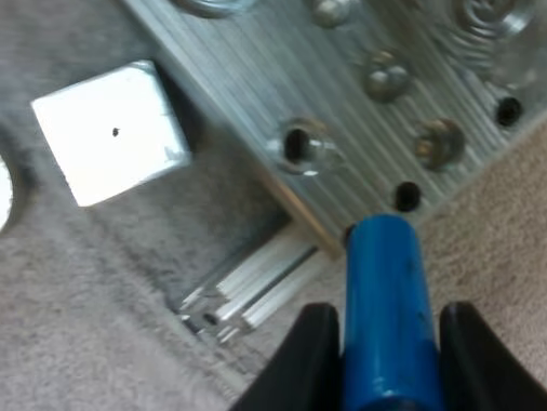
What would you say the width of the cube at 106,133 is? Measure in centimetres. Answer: 4.2 centimetres.
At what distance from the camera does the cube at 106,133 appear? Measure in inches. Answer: 9.0 inches.
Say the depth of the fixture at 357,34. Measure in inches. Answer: 8.5 inches.
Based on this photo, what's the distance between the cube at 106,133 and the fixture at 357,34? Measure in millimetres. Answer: 93 millimetres.
